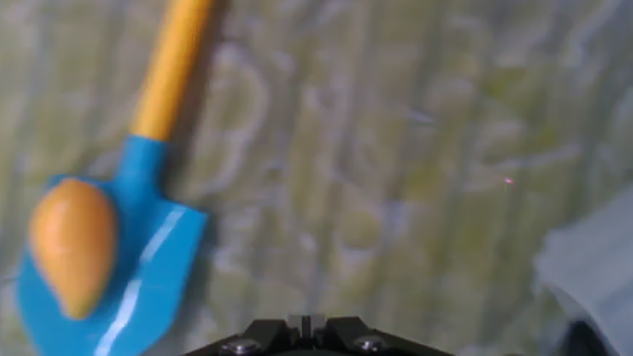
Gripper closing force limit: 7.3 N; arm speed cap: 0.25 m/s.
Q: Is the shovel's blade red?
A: No, it's blue.
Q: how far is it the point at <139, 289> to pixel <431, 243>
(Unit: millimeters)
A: 189
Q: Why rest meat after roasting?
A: Resting lets the juices settle back into the meat, so less is lost when it is cut.
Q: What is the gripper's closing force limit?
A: 7.3 N
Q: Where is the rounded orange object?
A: It is on the blue scoop of the shovel.
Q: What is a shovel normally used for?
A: It is used for digging and moving loose material such as soil or sand.
